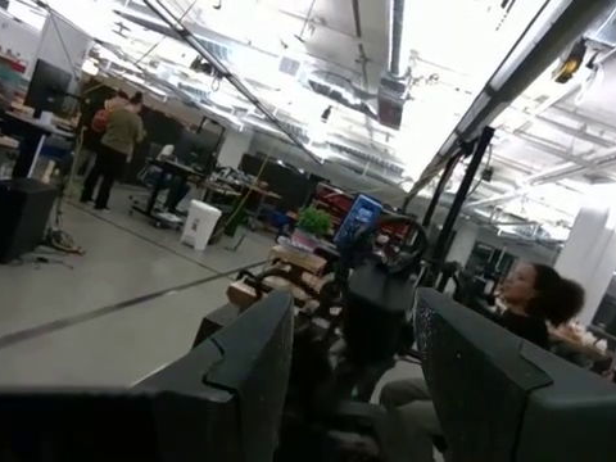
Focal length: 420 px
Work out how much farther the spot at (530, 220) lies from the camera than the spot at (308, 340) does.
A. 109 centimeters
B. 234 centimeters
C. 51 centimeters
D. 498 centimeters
D

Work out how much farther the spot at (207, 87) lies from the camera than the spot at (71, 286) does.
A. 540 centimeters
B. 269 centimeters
B

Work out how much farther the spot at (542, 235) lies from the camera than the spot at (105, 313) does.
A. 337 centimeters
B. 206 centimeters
B

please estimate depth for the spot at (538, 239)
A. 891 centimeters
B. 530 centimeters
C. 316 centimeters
B

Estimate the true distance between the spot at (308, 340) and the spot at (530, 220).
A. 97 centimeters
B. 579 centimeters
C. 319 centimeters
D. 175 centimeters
B

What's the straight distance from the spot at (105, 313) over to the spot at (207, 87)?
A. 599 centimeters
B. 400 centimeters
B

